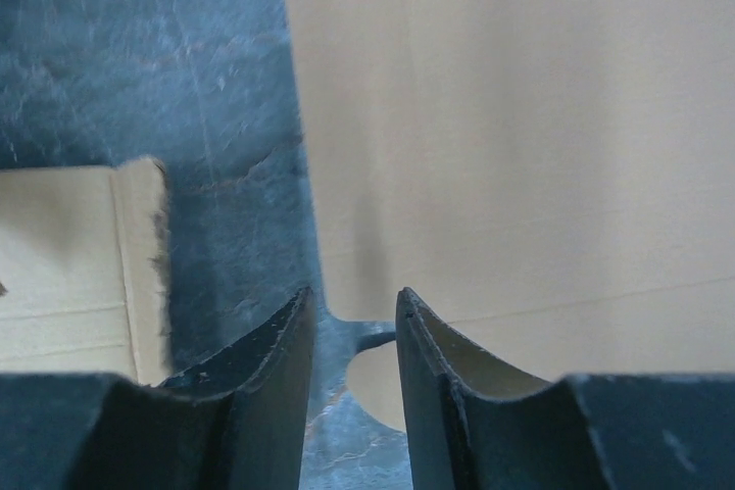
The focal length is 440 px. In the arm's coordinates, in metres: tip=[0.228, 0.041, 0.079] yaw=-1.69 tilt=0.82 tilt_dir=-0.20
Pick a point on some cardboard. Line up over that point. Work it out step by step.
Cardboard: pixel (47, 239)
Going straight down, the gripper lands at: (345, 272)
Error right in the picture ≈ -0.138 m
Error up in the picture ≈ 0.017 m
Picture right, in the arm's axes = (cos(yaw), sin(yaw)) = (cos(-1.69), sin(-1.69)) = (-0.119, -0.993)
Picture up, in the arm's axes = (-sin(yaw), cos(yaw)) = (0.993, -0.119)
Move = error right * picture right + error up * picture up = -0.138 * (-0.119, -0.993) + 0.017 * (0.993, -0.119) = (0.033, 0.135) m
Goal = tip + move = (0.228, 0.041) + (0.033, 0.135) = (0.261, 0.176) m
Distance to move = sqrt(0.033^2 + 0.135^2) = 0.139 m
Lined up already (within 0.02 m)? 0.139 >= 0.02, so no
